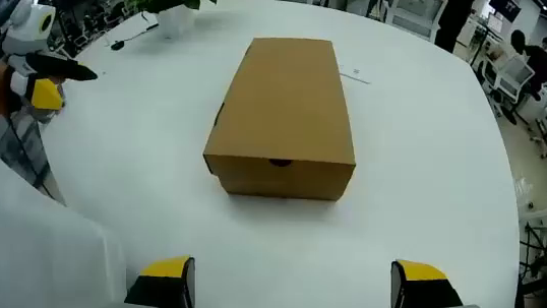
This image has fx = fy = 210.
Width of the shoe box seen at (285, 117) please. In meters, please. 0.153 m
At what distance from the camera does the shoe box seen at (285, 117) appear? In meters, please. 0.237 m
